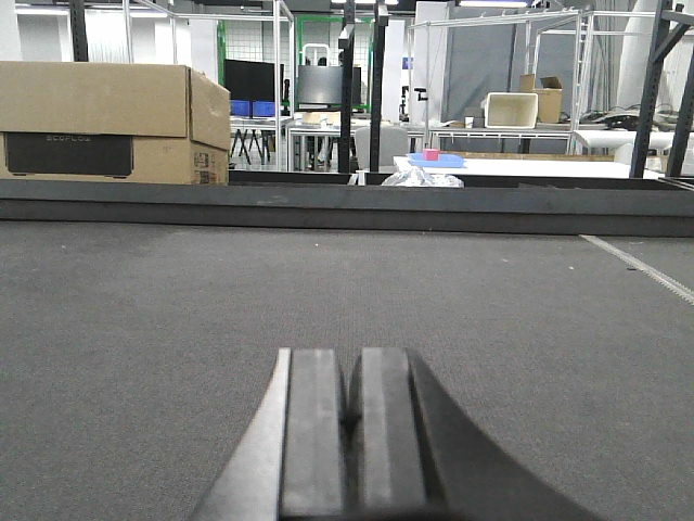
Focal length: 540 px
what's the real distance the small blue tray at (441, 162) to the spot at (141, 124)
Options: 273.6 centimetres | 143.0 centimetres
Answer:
143.0 centimetres
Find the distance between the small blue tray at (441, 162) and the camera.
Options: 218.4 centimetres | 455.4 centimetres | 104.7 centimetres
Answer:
218.4 centimetres
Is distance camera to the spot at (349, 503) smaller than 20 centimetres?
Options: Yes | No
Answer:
Yes
